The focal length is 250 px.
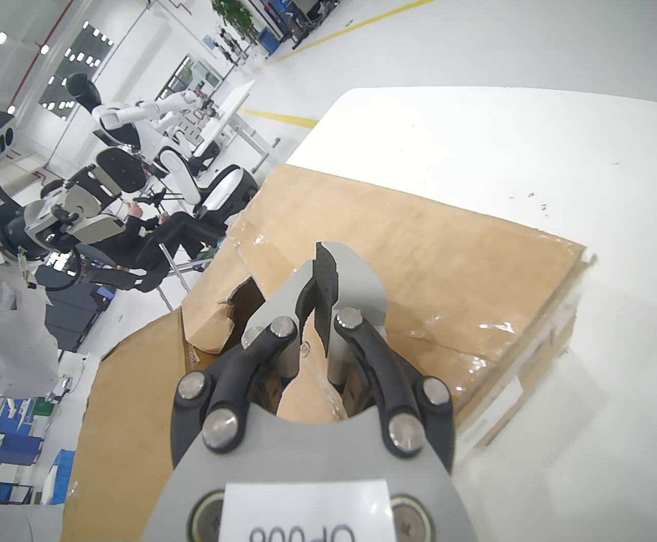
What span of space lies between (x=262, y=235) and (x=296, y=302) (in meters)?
0.15

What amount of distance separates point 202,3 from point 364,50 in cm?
554.2

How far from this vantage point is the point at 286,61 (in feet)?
13.16

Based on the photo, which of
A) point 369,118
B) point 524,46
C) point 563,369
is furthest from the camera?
point 524,46

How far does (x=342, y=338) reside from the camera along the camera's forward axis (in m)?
0.08

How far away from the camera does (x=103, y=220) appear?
0.23 metres

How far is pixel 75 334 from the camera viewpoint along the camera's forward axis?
3.96 metres

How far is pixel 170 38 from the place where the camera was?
5178mm

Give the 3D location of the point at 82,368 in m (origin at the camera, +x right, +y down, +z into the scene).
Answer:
(-3.707, 1.625, 3.774)

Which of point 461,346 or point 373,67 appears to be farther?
point 373,67

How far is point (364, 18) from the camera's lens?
2633 millimetres

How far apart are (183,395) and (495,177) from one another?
1.160ft

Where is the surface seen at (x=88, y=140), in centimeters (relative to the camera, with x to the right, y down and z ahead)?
(-535.6, -300.7, 550.5)

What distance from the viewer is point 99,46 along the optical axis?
15.408 feet

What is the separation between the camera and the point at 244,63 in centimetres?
581.5

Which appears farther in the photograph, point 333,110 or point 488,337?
point 333,110

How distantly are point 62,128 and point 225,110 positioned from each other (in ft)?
20.64

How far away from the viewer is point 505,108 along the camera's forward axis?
29.8 cm

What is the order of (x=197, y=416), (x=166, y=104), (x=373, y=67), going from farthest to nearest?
(x=373, y=67) > (x=166, y=104) > (x=197, y=416)

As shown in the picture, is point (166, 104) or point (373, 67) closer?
point (166, 104)

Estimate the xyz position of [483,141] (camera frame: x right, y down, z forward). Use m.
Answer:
(0.222, -0.163, 0.302)

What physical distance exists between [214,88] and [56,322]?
609.2cm

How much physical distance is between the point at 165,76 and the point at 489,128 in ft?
25.52
